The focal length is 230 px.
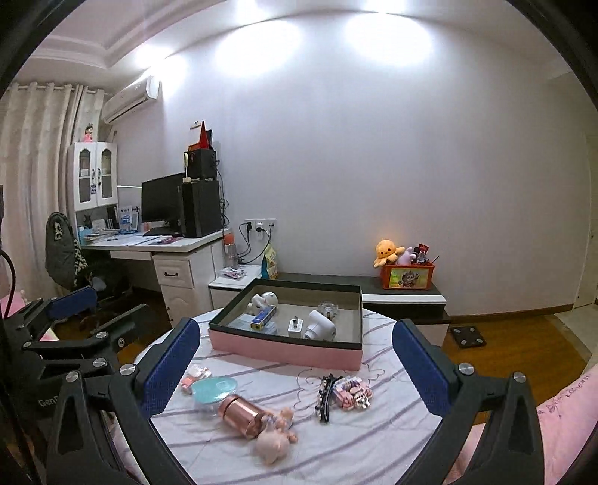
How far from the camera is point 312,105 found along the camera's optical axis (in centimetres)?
129.9

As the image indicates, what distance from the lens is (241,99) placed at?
4.512 feet

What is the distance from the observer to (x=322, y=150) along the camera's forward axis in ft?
4.496

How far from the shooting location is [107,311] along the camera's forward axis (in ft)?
4.885

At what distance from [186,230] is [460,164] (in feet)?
6.199

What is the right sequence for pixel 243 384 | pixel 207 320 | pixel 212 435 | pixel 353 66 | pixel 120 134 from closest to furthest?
pixel 212 435
pixel 243 384
pixel 207 320
pixel 353 66
pixel 120 134

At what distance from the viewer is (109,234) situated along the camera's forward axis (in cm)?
179.7

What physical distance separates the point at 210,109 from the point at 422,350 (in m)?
1.931

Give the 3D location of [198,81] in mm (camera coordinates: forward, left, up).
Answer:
(1385, 800, 1462)

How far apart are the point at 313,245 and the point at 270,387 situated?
4.227 ft

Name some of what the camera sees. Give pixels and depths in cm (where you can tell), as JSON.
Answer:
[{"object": "chair", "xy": [62, 250]}, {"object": "floor scale", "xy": [467, 336], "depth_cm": 125.8}, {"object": "low dark cabinet", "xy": [404, 295], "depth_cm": 122.1}, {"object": "white desk", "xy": [181, 248], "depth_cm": 117.6}]

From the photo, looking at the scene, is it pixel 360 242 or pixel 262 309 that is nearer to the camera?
pixel 262 309

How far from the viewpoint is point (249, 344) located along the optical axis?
37.3cm

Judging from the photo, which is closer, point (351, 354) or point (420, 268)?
point (351, 354)

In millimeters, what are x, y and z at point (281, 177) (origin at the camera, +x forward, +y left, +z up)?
(1476, 86, 522)

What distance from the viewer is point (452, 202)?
1.261 metres

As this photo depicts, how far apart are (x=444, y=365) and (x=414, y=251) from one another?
1.472 m

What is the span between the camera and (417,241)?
1.394m
